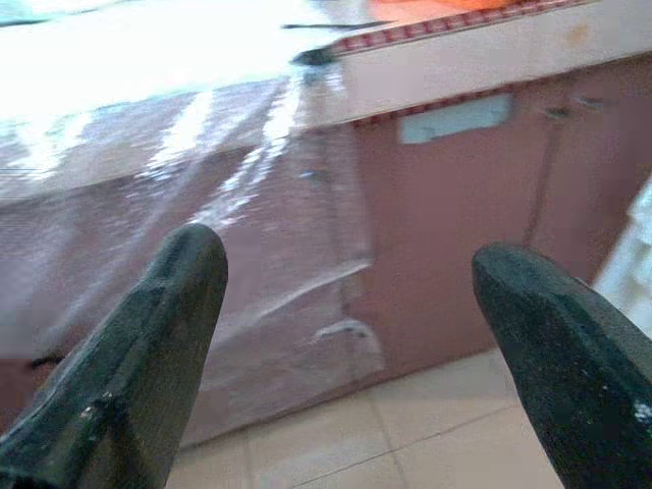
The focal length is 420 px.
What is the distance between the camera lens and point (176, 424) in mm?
73

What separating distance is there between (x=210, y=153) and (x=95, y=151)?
9.8 centimetres

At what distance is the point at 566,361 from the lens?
0.068m

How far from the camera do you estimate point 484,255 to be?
0.100 metres

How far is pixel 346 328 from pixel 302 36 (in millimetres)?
500

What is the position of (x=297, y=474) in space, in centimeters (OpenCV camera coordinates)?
(-6.4, 47.6, 83.8)

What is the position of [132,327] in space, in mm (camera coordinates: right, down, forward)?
(-31, 13, 65)

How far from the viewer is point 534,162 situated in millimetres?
594

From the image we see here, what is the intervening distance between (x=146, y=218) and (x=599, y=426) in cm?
43.0

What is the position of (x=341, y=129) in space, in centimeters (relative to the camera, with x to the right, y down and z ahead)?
(1.3, -11.4, 41.3)

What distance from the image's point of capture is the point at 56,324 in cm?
49.1

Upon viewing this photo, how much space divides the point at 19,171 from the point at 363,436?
78.0 cm

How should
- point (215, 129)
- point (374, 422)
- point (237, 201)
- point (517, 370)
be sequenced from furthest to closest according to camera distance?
point (374, 422)
point (237, 201)
point (215, 129)
point (517, 370)

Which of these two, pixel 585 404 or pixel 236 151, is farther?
pixel 236 151

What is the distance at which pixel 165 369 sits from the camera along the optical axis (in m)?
0.067

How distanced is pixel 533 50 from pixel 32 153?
0.488m

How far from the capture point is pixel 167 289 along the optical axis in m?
0.074

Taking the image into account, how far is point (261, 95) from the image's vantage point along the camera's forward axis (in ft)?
1.198

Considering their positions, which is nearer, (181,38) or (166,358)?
(166,358)

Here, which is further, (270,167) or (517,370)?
(270,167)

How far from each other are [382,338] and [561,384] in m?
0.751

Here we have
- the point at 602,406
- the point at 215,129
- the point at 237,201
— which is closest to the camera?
the point at 602,406

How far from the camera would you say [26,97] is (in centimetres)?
34.3
